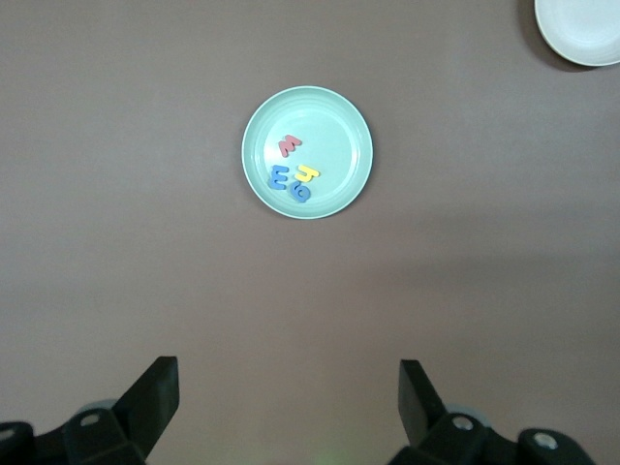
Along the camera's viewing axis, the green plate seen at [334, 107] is 57.6 centimetres out.
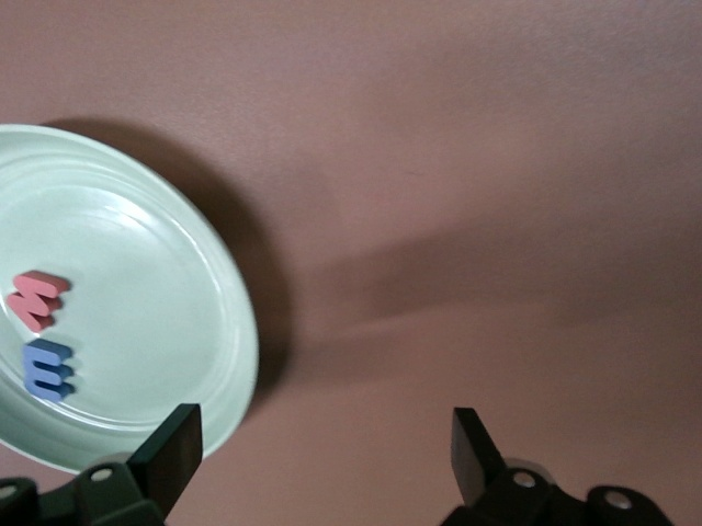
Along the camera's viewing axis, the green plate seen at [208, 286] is 22.2 centimetres out.
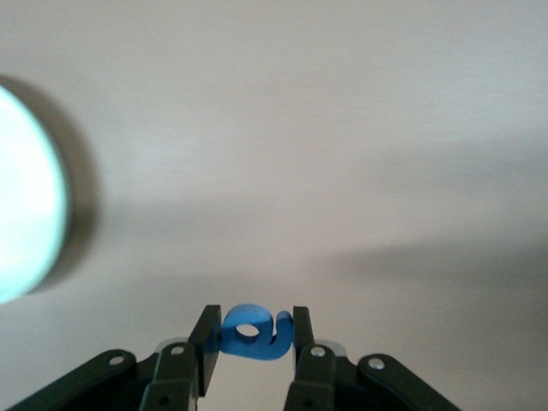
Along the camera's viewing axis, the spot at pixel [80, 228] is 28.8 centimetres out.
